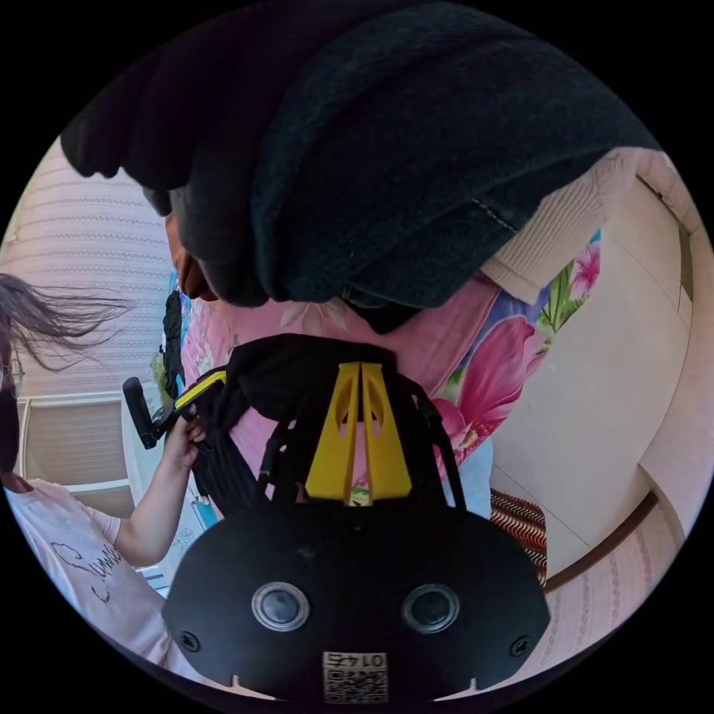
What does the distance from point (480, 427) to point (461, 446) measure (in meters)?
0.025

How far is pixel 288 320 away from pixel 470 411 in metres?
0.201

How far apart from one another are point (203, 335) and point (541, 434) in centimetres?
99.9

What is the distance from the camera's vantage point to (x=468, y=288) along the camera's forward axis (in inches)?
5.07

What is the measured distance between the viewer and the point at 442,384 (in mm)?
150

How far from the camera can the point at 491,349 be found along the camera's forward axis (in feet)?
0.438

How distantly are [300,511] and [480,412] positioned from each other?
0.519 ft

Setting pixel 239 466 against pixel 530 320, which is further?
pixel 239 466

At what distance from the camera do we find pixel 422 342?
0.151 metres

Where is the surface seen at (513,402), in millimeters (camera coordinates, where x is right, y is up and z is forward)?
(134, -32, 152)

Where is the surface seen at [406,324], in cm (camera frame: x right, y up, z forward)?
(3.6, 3.1, 15.5)

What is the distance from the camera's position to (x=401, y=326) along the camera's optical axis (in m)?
0.157

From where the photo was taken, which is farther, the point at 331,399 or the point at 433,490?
the point at 331,399

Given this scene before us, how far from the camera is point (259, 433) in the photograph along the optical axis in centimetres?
27.8

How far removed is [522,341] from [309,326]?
19.0 cm

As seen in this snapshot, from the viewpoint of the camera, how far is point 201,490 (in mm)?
672

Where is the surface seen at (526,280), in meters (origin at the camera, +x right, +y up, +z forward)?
(0.105, 0.053, 0.099)

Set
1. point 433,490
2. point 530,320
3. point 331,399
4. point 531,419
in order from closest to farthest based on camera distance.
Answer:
point 433,490, point 331,399, point 530,320, point 531,419

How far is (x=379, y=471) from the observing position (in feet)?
0.212

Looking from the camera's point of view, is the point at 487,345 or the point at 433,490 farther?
the point at 487,345

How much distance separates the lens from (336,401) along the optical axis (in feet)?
0.302

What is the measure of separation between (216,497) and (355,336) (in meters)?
0.709

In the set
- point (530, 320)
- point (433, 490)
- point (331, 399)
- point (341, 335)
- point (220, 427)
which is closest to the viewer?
point (433, 490)
